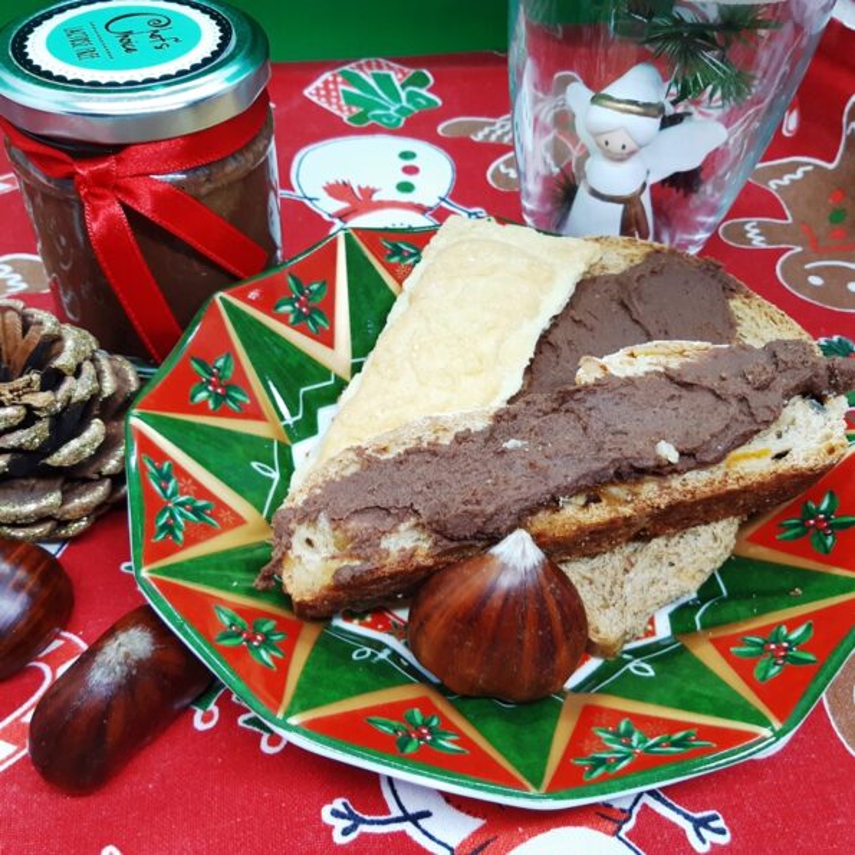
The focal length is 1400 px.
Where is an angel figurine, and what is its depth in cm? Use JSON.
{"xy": [630, 151], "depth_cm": 33.7}
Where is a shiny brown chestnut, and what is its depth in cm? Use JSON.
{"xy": [112, 701], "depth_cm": 25.7}
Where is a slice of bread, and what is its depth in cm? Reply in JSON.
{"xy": [582, 516], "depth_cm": 28.5}
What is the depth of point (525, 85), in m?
0.37
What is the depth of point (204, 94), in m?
0.28
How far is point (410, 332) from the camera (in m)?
0.32
